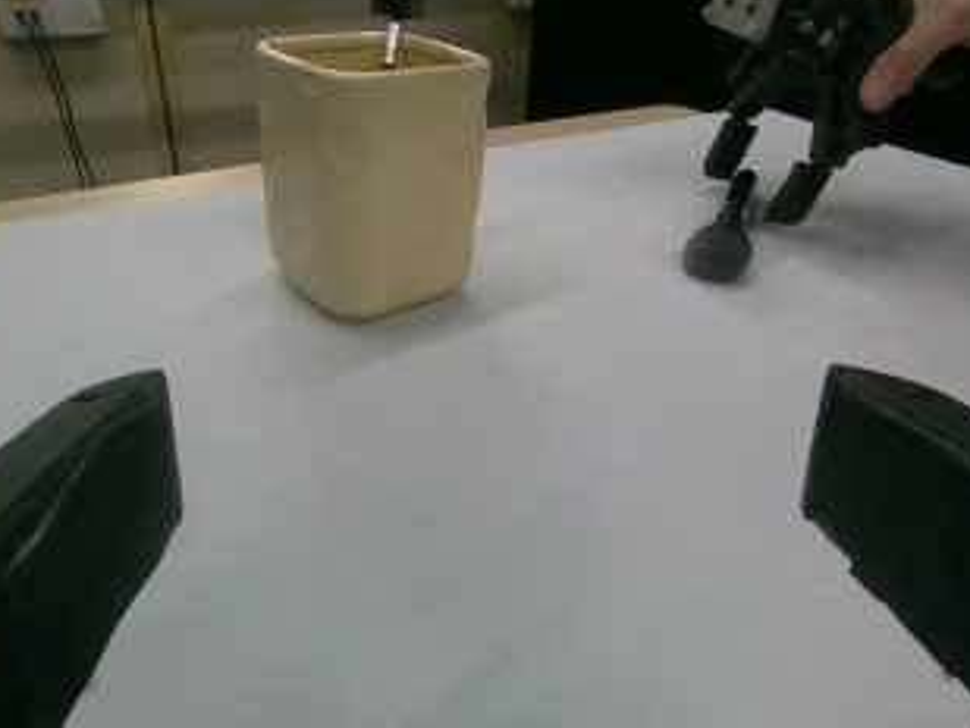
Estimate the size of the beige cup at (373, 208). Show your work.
True size ≈ 13.6 cm
Edges: (373, 32), (373, 315)
Size in the image = 315 − 32 = 283 px
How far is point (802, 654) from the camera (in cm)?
18.3
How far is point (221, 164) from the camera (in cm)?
155.4
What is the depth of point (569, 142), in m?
0.554
